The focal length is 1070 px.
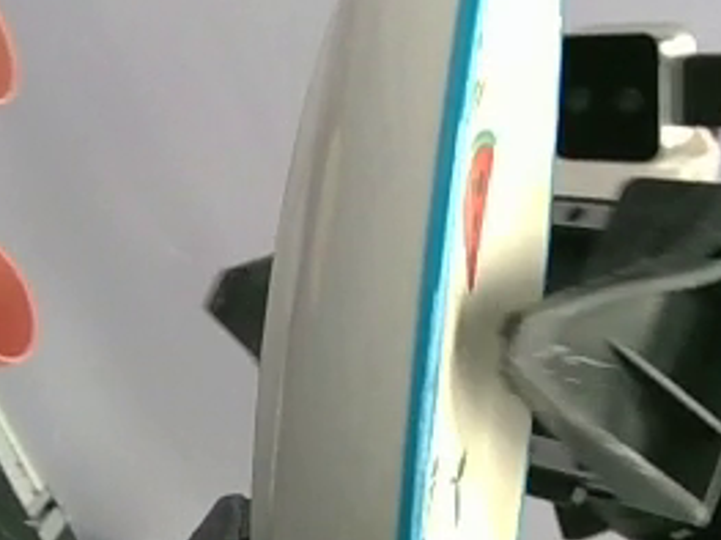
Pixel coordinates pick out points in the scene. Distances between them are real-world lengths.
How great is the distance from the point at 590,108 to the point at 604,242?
6.1 centimetres

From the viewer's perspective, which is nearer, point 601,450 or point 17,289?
point 601,450

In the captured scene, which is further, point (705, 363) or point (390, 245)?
point (705, 363)

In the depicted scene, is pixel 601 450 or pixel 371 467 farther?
pixel 601 450

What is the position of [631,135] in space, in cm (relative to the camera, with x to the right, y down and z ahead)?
(8.7, -4.2, 35.1)

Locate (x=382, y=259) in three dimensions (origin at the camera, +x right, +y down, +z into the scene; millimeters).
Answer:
(2, -1, 95)

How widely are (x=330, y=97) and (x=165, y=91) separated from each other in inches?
26.29

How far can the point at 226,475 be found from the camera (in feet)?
2.733

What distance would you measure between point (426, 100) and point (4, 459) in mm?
724

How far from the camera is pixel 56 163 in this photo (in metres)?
0.773

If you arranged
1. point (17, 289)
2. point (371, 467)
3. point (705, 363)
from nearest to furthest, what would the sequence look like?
point (371, 467) < point (705, 363) < point (17, 289)

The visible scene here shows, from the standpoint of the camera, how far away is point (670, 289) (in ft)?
0.858

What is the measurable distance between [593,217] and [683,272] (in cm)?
7.6

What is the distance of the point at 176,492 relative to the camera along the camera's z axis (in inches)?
33.17

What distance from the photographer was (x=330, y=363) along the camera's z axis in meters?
0.096

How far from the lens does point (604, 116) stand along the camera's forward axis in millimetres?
356

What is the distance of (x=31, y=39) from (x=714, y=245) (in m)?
0.590

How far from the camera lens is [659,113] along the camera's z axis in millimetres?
345

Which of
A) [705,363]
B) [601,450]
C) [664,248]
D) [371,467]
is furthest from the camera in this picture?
[664,248]

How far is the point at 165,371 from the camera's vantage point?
81.3 cm

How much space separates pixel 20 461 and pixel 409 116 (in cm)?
74.5

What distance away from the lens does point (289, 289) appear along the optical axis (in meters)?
0.107

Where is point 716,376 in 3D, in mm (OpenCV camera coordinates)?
(91, 28, 273)
